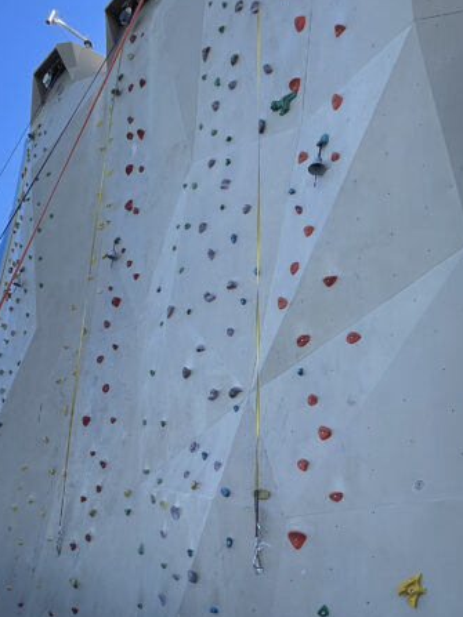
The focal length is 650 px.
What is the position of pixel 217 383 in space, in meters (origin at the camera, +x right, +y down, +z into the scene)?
(-0.07, 0.32, 2.74)

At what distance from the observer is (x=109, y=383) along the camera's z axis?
3491mm

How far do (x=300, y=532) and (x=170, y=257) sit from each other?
5.27ft

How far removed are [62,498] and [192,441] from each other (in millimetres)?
1171

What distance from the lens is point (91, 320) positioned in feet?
12.6

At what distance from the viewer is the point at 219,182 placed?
10.1ft

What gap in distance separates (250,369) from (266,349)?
11 centimetres

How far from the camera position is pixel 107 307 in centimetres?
375

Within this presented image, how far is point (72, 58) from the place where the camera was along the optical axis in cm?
531

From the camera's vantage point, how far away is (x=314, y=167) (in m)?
2.50

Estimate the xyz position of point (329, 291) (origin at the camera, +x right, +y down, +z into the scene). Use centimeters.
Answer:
(33, -5, 237)

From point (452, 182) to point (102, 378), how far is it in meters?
2.12

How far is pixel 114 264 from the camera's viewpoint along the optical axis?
3800 millimetres

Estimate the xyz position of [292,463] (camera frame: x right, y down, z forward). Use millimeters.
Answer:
(201, 549, 2291)

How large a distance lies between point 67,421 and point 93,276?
902 millimetres

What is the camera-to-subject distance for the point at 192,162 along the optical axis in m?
3.32

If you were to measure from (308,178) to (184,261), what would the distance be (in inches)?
32.6

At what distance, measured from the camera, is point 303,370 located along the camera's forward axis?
237cm
